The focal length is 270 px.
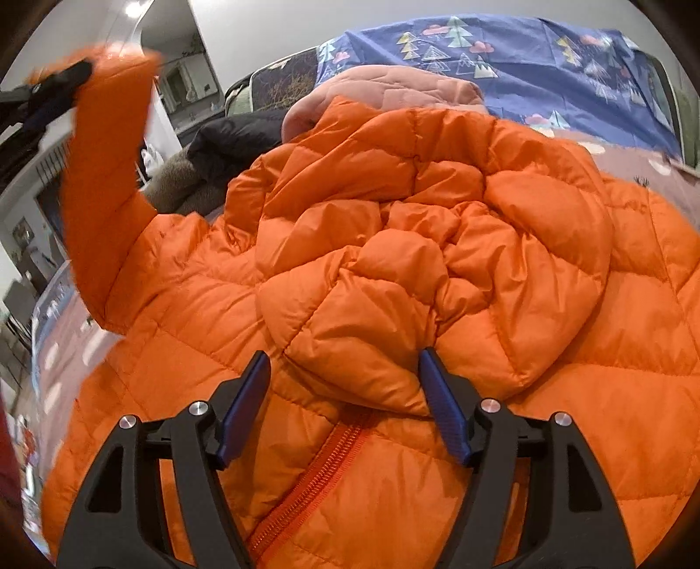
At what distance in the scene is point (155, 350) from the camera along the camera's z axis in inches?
5.59

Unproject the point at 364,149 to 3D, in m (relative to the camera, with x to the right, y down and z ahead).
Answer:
(0.012, -0.090, 0.163)

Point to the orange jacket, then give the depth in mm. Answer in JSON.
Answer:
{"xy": [437, 272], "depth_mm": 118}

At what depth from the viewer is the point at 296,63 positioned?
918 millimetres

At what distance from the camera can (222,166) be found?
0.289m

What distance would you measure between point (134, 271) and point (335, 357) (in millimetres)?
233

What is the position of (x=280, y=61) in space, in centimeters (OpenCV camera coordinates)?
(-32.6, -108.9, 95.2)

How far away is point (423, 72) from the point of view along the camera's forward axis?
0.687ft

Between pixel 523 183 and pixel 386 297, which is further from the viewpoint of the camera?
pixel 523 183

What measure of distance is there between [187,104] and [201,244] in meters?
3.881

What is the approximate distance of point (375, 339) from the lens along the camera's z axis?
0.100 meters

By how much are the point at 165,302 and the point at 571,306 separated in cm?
25.6

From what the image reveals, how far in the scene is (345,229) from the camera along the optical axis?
0.492 ft

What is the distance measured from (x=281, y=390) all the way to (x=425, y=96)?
24.8cm

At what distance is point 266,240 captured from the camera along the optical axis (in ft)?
0.515

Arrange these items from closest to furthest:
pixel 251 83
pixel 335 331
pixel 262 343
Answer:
pixel 335 331
pixel 262 343
pixel 251 83

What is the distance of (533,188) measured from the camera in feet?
0.410

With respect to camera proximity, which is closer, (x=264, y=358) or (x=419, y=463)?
(x=419, y=463)
